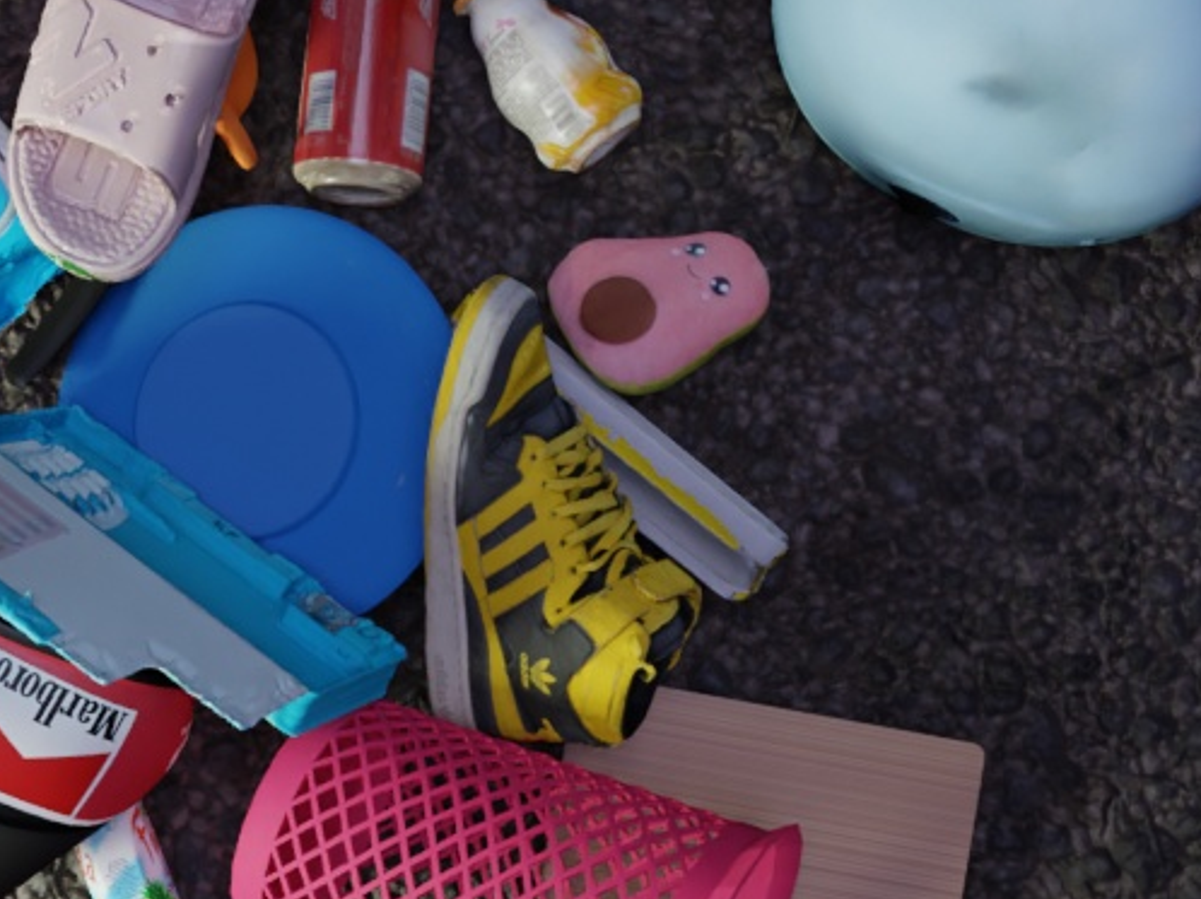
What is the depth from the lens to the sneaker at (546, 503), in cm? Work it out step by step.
Opposite edges: (517, 280), (517, 743)
Actual span across the line of sight ~ 22.4 cm
Span in pixels = 743 - 280 = 463 px
Focal length ~ 2210 px
Depth = focal length * actual span / span in pixels = 2210 * 22.4 / 463 = 106.9 cm
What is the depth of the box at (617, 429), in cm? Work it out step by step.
Opposite edges: (446, 363), (785, 543)
Actual span across the line of sight ~ 19.6 cm
Span in pixels = sqrt((785 - 446)**2 + (543 - 363)**2) = 384 px
Depth = focal length * actual span / span in pixels = 2210 * 19.6 / 384 = 112.8 cm
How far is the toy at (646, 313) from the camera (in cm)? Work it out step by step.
Opposite edges: (548, 304), (770, 304)
Actual span across the line of sight ~ 11.3 cm
Span in pixels = 770 - 548 = 222 px
Depth = focal length * actual span / span in pixels = 2210 * 11.3 / 222 = 112.5 cm
